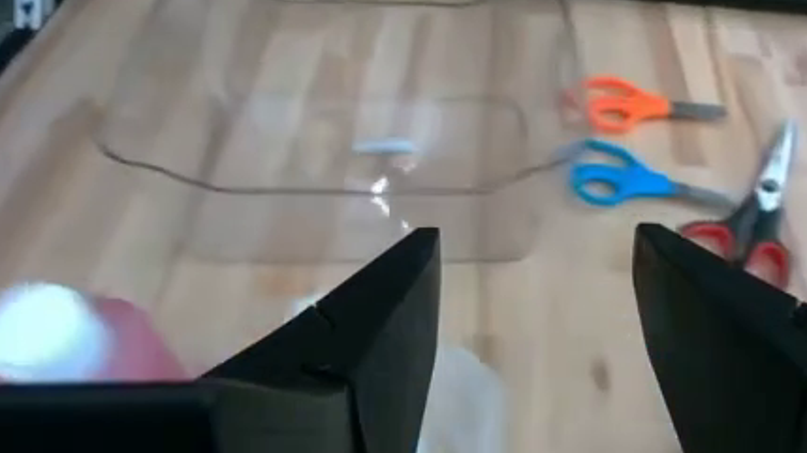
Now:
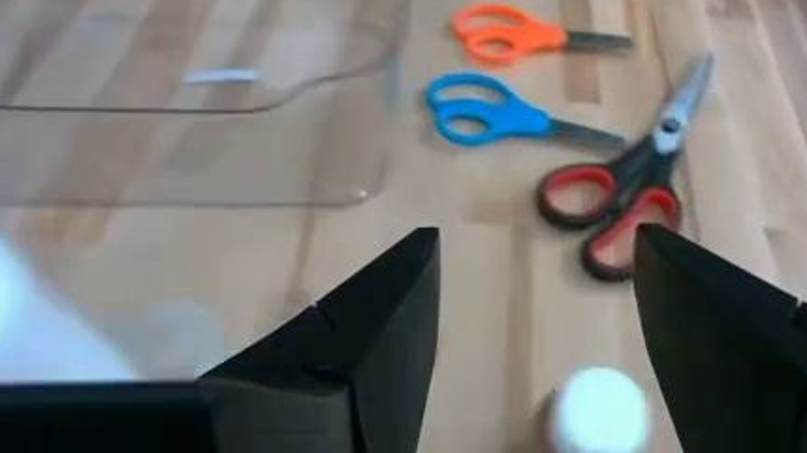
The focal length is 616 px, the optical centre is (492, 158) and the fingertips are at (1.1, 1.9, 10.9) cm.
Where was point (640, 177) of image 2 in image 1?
[752, 232]
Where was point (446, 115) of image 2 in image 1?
[582, 179]
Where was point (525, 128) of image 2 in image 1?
[650, 190]
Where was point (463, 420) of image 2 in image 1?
[637, 445]
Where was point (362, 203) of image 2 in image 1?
[521, 259]
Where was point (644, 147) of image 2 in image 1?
[750, 205]
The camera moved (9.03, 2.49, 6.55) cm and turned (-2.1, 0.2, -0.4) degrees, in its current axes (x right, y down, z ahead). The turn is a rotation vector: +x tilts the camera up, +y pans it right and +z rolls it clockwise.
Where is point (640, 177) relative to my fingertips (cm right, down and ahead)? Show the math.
In image 1: (752, 232)
Lens distortion: small
Without the rotation = (752, 232) rotated by (2.1, -0.2, 0.4) degrees = (748, 211)
Shift in x = 748 - 640 = 108 px
Pixels from centre = 748 - 492 = 256 px
Depth = (focal length * move right - pixels from centre * move ahead) / shift = (616 * 9.03 - 256 * 6.55) / 108 = (5562.48 - 1676.8) / 108 = 3885.68 / 108 = 36.0 cm
Right of the camera = (x - centre x) * depth / focal length = (640 - 492) * 36.0 / 616 = 8.6 cm
Down from the camera = (y - centre y) * depth / focal length = (177 - 158) * 36.0 / 616 = 1.1 cm
From the fingertips = (right, down, depth) - fingertips = (8.6, 1.1, 36.0) - (1.1, 1.9, 10.9) = (7.5, -0.8, 25.1) cm
If I closed now, would that point be between the fingertips? no
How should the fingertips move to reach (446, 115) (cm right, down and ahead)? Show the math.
In image 1: (582, 179)
Lens distortion: small
Without the rotation = (582, 179) rotated by (2.1, -0.2, 0.4) degrees = (580, 157)
Shift in x = 580 - 446 = 134 px
Pixels from centre = 580 - 492 = 88 px
Depth = (focal length * move right - pixels from centre * move ahead) / shift = (616 * 9.03 - 88 * 6.55) / 134 = (5562.48 - 576.4) / 134 = 4986.08 / 134 = 37.2 cm
Right of the camera = (x - centre x) * depth / focal length = (446 - 492) * 37.2 / 616 = -2.8 cm
Down from the camera = (y - centre y) * depth / focal length = (115 - 158) * 37.2 / 616 = -2.6 cm
From the fingertips = (right, down, depth) - fingertips = (-2.8, -2.6, 37.2) - (1.1, 1.9, 10.9) = (-3.9, -4.5, 26.3) cm
If I closed now, would that point be between the fingertips? no
